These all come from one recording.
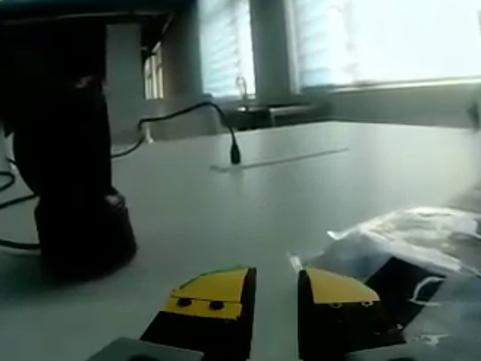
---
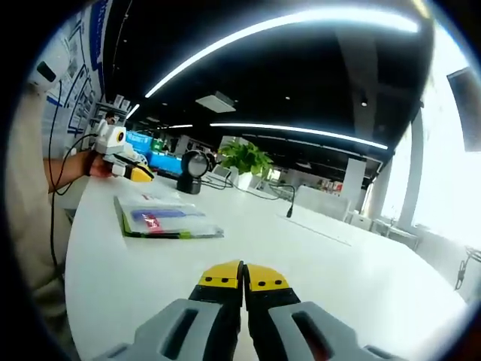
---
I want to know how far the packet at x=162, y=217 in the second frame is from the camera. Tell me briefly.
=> I'd say 8.0 inches.
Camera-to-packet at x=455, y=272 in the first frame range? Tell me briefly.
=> I'd say 5.7 inches.
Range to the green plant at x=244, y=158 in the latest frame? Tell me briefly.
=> It's roughly 38.7 inches from the lens.
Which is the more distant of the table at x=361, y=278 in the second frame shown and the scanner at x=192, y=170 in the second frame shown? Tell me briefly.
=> Farther: the scanner
